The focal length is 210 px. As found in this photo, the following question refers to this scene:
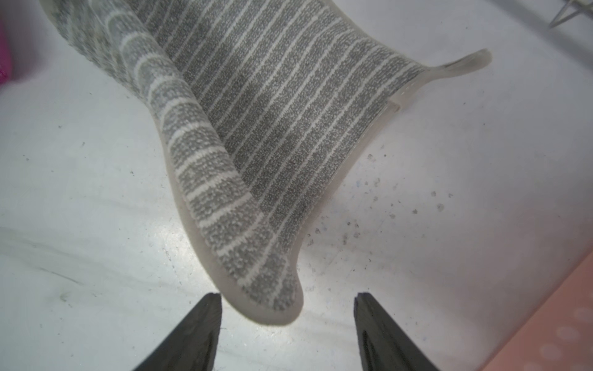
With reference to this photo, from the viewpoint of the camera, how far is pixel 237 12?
160 mm

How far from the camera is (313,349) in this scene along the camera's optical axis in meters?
0.154

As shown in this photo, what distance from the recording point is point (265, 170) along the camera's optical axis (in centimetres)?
15.5

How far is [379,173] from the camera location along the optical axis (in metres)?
0.154

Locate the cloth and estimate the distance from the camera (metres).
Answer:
(273, 112), 0.156 metres

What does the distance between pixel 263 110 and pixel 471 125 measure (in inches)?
6.06

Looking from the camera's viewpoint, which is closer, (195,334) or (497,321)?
(195,334)

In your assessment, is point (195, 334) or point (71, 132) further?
point (71, 132)

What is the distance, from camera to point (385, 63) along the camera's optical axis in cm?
15.6

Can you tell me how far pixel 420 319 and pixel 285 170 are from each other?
14.1 centimetres

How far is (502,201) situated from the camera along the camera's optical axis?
151 millimetres

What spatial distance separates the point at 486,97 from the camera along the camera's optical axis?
0.501 ft

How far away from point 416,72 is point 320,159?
0.094 metres

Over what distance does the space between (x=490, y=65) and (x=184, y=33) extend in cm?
23.3

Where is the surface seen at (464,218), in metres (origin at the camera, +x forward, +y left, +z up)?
(0.151, -0.127, -0.022)

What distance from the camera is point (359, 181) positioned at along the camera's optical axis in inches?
6.08

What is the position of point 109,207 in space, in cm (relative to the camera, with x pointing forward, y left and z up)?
(16.2, 14.1, -1.6)
